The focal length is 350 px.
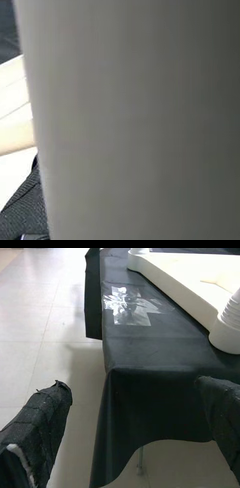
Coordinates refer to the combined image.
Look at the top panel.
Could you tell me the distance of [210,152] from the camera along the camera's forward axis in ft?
0.165

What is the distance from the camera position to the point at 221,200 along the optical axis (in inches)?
2.12

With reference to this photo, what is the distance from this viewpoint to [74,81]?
0.050m

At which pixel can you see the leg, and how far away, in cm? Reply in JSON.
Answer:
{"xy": [183, 66], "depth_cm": 4.5}

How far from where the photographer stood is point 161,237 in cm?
5.9

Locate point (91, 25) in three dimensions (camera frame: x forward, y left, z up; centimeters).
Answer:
(4.5, 0.4, 1.3)

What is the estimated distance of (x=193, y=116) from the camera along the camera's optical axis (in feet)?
0.157

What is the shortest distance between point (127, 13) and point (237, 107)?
1.9 cm

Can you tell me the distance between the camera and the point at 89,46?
1.83 inches

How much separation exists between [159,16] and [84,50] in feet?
0.037

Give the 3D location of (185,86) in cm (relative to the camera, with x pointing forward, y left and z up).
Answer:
(4.6, -0.9, 0.5)

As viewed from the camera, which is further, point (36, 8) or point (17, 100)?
point (17, 100)

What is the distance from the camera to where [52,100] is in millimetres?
54

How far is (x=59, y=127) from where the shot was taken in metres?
0.056

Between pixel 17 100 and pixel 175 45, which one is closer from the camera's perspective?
pixel 175 45
